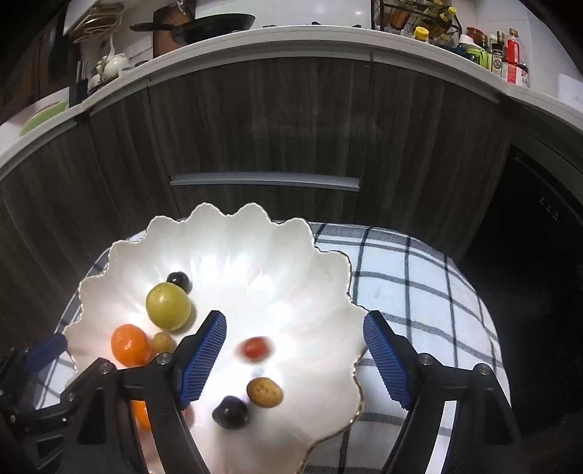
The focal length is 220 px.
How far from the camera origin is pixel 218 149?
1.779 feet

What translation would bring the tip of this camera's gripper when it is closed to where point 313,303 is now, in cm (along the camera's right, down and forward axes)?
(1.6, 1.2, 7.4)

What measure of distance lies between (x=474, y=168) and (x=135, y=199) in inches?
45.24

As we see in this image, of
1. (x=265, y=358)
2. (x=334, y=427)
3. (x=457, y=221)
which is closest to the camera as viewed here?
(x=334, y=427)

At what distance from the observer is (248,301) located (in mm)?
231

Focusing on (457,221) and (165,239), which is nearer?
(165,239)

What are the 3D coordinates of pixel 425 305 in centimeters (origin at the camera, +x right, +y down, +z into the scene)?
(14.8, 6.1, 21.7)

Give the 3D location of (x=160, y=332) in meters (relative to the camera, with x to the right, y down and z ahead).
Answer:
(-0.129, 0.078, 0.179)

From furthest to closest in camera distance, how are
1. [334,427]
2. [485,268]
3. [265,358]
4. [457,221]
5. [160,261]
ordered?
[457,221] → [485,268] → [160,261] → [265,358] → [334,427]

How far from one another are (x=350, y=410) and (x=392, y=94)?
54.9cm

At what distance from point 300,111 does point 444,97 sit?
35.0 centimetres

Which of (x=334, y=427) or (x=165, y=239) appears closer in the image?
(x=334, y=427)

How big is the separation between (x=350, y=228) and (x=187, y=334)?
0.249 meters

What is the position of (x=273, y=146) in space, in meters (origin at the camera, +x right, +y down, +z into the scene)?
(-0.051, -0.262, 0.521)

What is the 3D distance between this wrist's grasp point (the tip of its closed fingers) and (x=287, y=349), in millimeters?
83

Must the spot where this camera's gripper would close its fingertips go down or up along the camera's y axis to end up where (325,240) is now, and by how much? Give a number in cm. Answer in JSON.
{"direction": "up", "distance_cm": 5.1}

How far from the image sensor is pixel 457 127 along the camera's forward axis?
1.236ft

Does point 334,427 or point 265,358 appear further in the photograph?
point 265,358

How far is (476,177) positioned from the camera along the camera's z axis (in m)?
0.446

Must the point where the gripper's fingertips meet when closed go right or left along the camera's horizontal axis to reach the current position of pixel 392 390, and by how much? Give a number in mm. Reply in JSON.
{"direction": "right", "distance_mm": 38}

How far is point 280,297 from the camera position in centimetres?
22.9

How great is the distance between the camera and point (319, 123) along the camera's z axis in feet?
1.510

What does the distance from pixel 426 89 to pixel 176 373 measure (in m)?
0.599

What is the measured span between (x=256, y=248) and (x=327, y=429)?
0.193 m

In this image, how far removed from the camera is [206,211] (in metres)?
0.252

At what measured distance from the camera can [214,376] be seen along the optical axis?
17.1 cm

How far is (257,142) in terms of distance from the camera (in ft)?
1.695
